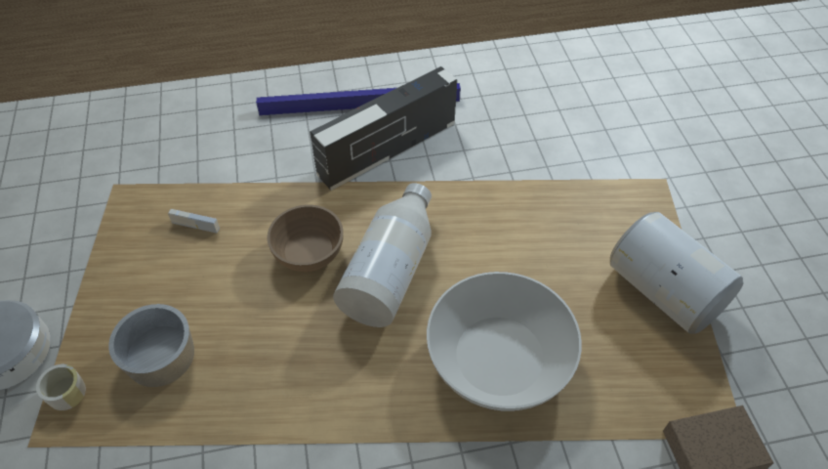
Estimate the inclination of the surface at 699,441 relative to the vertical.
90°

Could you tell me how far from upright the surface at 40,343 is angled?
1°

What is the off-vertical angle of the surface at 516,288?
30°

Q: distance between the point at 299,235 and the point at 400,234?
5.2 inches

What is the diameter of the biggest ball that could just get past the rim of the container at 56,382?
1.2 inches

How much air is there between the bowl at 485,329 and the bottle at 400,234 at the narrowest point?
1.4 inches

